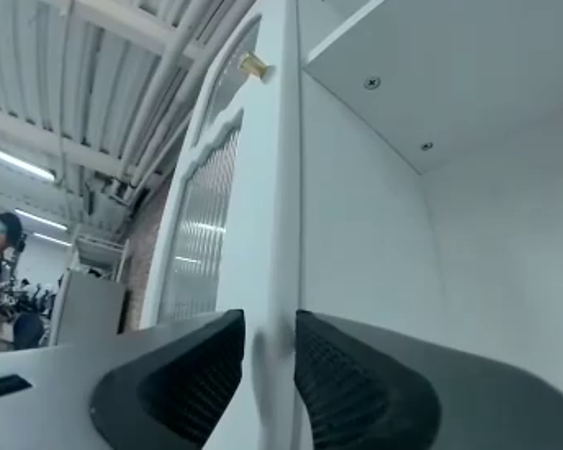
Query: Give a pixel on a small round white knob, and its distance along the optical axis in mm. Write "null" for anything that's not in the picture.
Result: null
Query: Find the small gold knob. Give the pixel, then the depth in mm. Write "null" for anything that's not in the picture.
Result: column 252, row 69, 188 millimetres
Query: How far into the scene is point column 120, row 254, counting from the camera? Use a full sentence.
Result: The depth of point column 120, row 254 is 2676 millimetres.
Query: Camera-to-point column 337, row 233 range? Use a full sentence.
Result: Seen from the camera, point column 337, row 233 lies at a depth of 154 millimetres.
